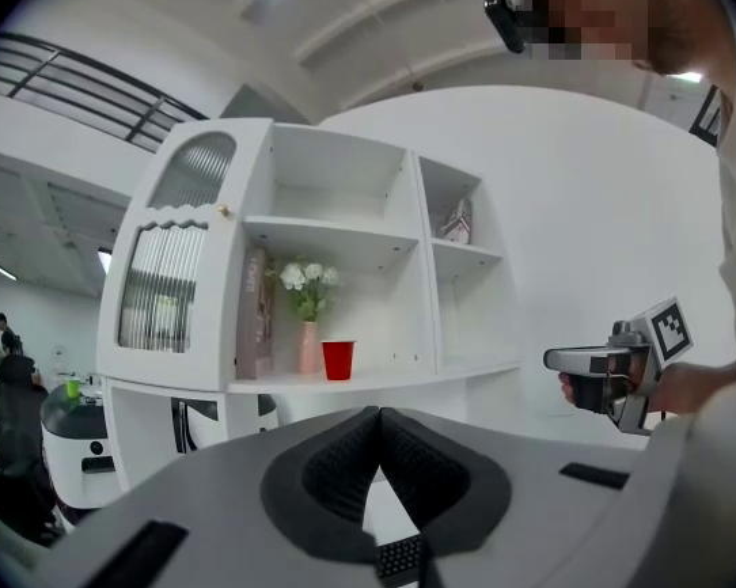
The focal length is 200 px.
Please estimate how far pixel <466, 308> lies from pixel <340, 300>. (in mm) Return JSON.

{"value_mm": 443}

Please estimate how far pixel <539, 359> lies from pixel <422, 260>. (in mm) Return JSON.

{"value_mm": 572}

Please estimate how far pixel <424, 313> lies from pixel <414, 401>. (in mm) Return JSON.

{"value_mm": 578}

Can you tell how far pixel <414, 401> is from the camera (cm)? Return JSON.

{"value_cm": 81.4}

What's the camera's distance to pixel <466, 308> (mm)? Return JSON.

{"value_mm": 687}

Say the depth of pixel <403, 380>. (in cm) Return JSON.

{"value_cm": 38.0}

